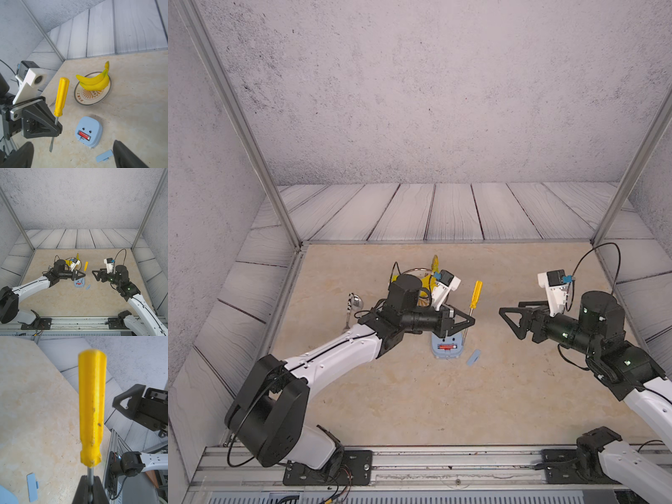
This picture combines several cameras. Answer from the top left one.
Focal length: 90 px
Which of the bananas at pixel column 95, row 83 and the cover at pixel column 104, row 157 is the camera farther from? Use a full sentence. When the bananas at pixel column 95, row 83 and the cover at pixel column 104, row 157 are compared by camera distance, the farther is the bananas.
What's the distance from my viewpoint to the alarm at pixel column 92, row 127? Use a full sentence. The distance between the lens and the alarm at pixel column 92, row 127 is 33.5 centimetres.
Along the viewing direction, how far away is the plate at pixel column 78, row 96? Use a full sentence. The plate at pixel column 78, row 96 has a depth from the camera of 48.7 centimetres.
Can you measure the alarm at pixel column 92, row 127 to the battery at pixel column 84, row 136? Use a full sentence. From the alarm at pixel column 92, row 127 to the battery at pixel column 84, row 136 it is 3.9 centimetres.
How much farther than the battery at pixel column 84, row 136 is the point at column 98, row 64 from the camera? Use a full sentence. The depth gap between the battery at pixel column 84, row 136 and the farther point at column 98, row 64 is 26.7 centimetres.
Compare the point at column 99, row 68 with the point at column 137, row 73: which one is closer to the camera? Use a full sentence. In the comparison between the point at column 99, row 68 and the point at column 137, row 73, the closer to the camera is the point at column 137, row 73.
